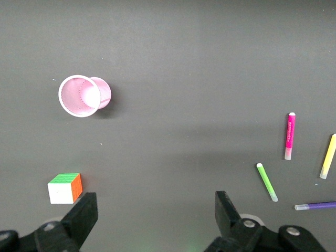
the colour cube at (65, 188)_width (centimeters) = 8.7
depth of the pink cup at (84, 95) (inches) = 19.9
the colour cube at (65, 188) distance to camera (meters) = 0.529
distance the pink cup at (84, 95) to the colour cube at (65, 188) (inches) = 9.8
